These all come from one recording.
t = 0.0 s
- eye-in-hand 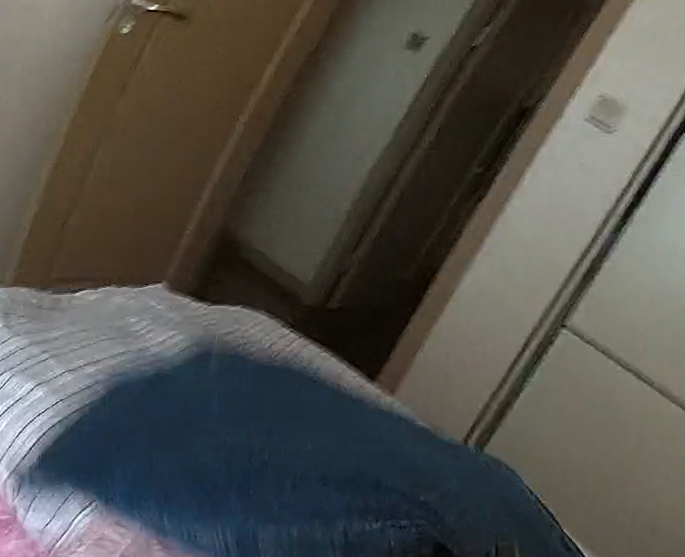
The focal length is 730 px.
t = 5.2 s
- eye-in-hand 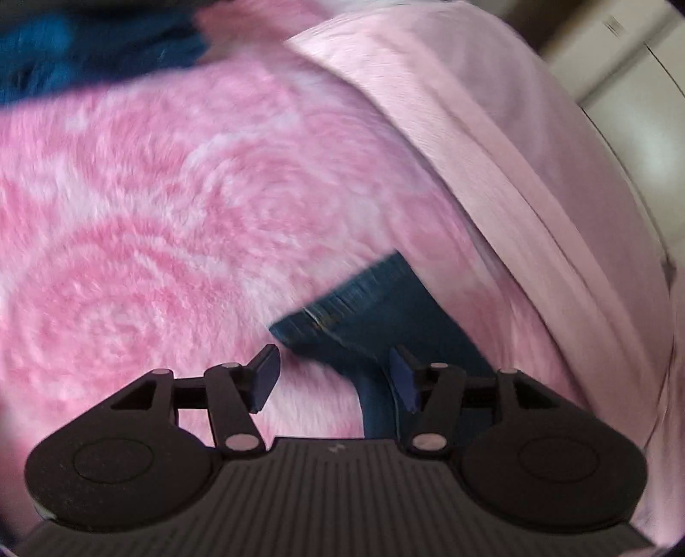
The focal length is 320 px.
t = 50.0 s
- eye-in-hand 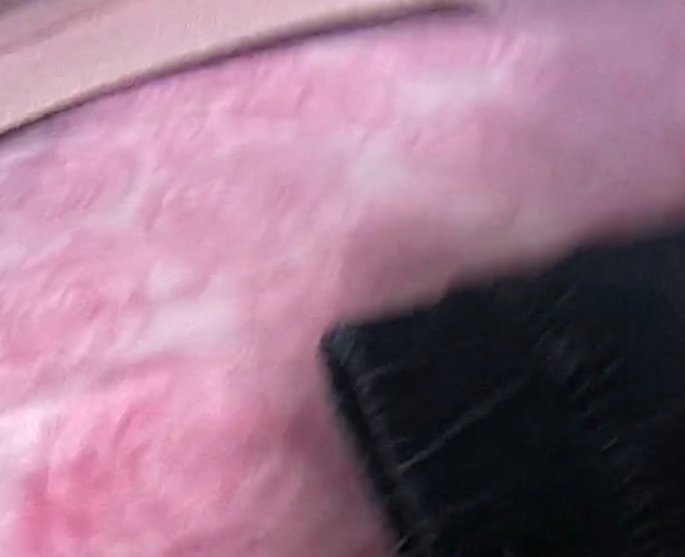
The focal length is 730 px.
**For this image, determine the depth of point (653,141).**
1.4 feet.

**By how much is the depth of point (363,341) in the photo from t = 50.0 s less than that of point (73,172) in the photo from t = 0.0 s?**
5.3 feet.

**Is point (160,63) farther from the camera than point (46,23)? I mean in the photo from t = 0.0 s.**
Yes.

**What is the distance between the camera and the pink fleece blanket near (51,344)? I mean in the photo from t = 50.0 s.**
1.0 feet.

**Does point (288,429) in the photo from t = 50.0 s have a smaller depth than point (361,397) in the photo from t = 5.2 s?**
No.

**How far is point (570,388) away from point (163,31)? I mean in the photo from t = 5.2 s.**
1.6 feet.

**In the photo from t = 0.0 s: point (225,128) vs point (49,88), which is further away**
Point (225,128).

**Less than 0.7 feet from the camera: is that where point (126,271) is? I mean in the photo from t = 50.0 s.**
No.

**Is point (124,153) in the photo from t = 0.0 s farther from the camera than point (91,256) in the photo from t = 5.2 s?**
Yes.

